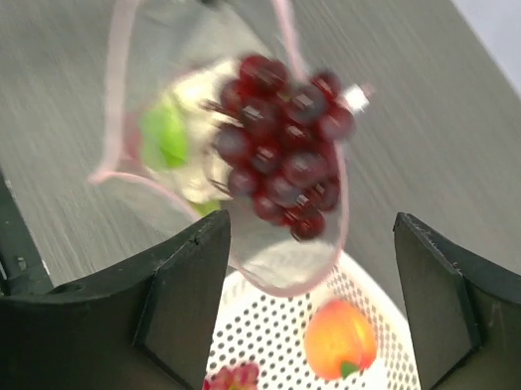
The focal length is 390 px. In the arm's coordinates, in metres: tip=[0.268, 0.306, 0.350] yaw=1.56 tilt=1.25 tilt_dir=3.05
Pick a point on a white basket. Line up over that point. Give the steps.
White basket: at (260, 327)
Spot straight below the gripper: (247, 285)
Gap right in the image ≈ 0.018 m
Gap up in the image ≈ -0.045 m
Image right, in the arm's axes = (cos(yaw), sin(yaw)) = (cos(1.56), sin(1.56)) = (0.011, 1.000)
Image up, in the arm's axes = (-sin(yaw), cos(yaw)) = (-1.000, 0.011)
Move = gap right × image right + gap up × image up = 0.018 × (0.011, 1.000) + (-0.045) × (-1.000, 0.011) = (0.045, 0.018) m
Target = tip + move = (0.268, 0.306) + (0.045, 0.018) = (0.313, 0.324) m
Length of the move = √(0.045² + 0.018²) = 0.048 m
Lined up before the move (within 0.02 m)? 0.048 ≥ 0.02, so no
